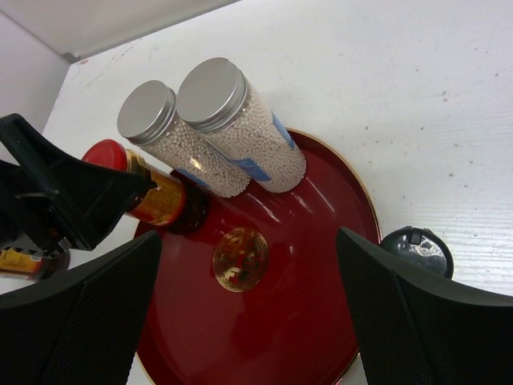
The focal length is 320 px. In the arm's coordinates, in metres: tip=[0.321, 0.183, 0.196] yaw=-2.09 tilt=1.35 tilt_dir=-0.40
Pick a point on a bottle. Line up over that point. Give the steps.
Bottle: at (17, 265)
Going straight down, the gripper lands at: (343, 288)
Offset right in the picture ≈ -0.419 m
Offset up in the picture ≈ 0.056 m
Picture right, in the arm's axes = (cos(yaw), sin(yaw)) = (cos(-2.09), sin(-2.09)) = (-0.496, -0.868)
Picture up, in the arm's axes = (-sin(yaw), cos(yaw)) = (0.868, -0.496)
Move = offset right * picture right + offset up * picture up = -0.419 * (-0.496, -0.868) + 0.056 * (0.868, -0.496) = (0.256, 0.336) m
New position = tip + move = (0.321, 0.183) + (0.256, 0.336) = (0.577, 0.519) m
Length of the move = sqrt(0.256^2 + 0.336^2) = 0.422 m
Lined up to begin with (within 0.02 m)? 0.422 >= 0.02, so no
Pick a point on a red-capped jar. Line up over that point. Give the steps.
Red-capped jar: at (173, 204)
Going straight down, the gripper lands at: (343, 288)
Offset right in the picture ≈ -0.152 m
Offset up in the picture ≈ 0.091 m
Picture right, in the arm's axes = (cos(yaw), sin(yaw)) = (cos(-2.09), sin(-2.09)) = (-0.496, -0.868)
Picture up, in the arm's axes = (-sin(yaw), cos(yaw)) = (0.868, -0.496)
Move = offset right * picture right + offset up * picture up = -0.152 * (-0.496, -0.868) + 0.091 * (0.868, -0.496) = (0.154, 0.087) m
New position = tip + move = (0.321, 0.183) + (0.154, 0.087) = (0.475, 0.270) m
Length of the move = sqrt(0.154^2 + 0.087^2) = 0.177 m
Lined up to begin with (within 0.02 m)? 0.177 >= 0.02, so no
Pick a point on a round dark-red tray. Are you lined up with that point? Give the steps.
Round dark-red tray: at (280, 332)
Going straight down, the gripper lands at: (343, 288)
Offset right in the picture ≈ -0.064 m
Offset up in the picture ≈ -0.034 m
Picture right, in the arm's axes = (cos(yaw), sin(yaw)) = (cos(-2.09), sin(-2.09)) = (-0.496, -0.868)
Picture up, in the arm's axes = (-sin(yaw), cos(yaw)) = (0.868, -0.496)
Move = offset right * picture right + offset up * picture up = -0.064 * (-0.496, -0.868) + (-0.034) * (0.868, -0.496) = (0.002, 0.072) m
New position = tip + move = (0.321, 0.183) + (0.002, 0.072) = (0.323, 0.255) m
Length of the move = sqrt(0.002^2 + 0.072^2) = 0.072 m
Lined up (within 0.02 m)? 0.072 >= 0.02, so no
